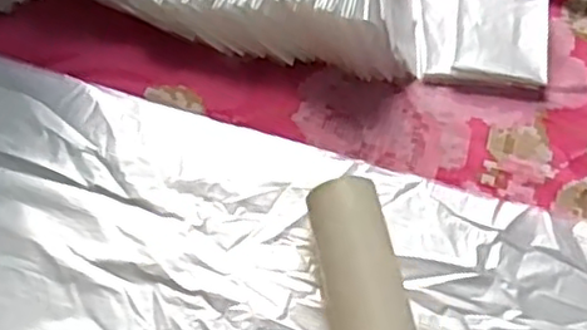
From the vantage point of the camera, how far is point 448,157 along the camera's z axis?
47.2 centimetres

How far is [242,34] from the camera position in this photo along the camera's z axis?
1.631 ft

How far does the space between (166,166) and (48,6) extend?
6.53 inches

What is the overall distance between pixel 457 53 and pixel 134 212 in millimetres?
226

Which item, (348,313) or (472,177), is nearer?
(348,313)

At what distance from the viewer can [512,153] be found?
0.47 m

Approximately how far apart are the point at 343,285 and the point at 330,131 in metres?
0.12

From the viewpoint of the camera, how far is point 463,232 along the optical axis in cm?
43.5

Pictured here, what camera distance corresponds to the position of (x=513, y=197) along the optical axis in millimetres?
456

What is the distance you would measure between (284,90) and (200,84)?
0.06 metres

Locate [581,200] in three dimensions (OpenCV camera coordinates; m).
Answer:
(0.170, 0.021, 0.453)

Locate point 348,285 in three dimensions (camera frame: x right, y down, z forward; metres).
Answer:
(0.028, 0.061, 0.395)

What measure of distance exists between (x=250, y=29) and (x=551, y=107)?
0.20 m

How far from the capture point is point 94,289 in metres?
0.42

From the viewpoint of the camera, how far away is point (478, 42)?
1.638ft

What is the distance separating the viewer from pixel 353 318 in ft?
1.27

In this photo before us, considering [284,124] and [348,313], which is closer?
[348,313]

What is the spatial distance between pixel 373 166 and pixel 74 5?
0.795ft

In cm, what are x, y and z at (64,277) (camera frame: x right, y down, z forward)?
(-12.2, 6.0, 42.3)

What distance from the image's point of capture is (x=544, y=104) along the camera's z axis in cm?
49.0
